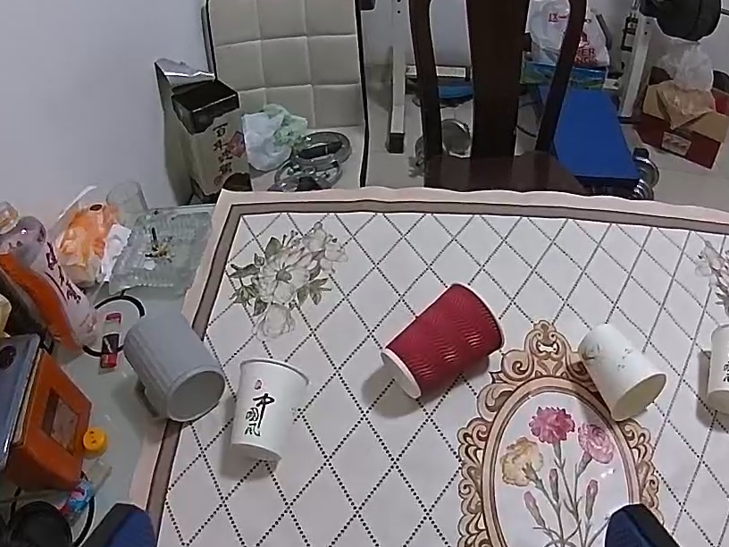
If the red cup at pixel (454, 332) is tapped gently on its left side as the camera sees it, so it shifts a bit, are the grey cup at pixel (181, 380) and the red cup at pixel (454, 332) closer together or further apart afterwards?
further apart

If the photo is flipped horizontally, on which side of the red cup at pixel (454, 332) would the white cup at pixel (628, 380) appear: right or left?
left

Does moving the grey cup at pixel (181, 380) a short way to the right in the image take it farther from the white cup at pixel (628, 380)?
no

